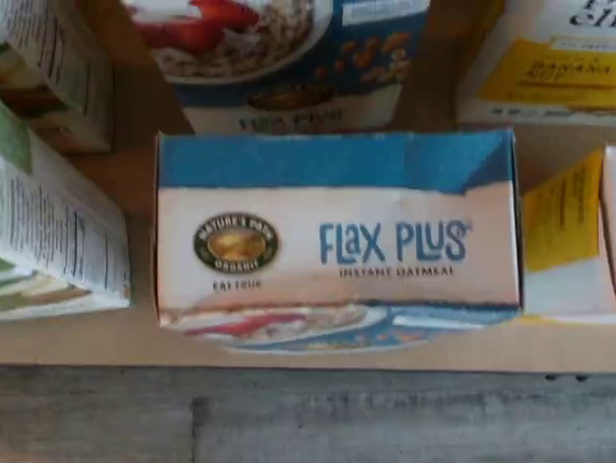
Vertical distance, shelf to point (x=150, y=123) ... 0 millimeters.
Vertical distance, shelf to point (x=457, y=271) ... 200 millimeters.
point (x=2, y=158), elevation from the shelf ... 181 millimeters.
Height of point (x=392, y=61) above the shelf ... 110 millimeters.
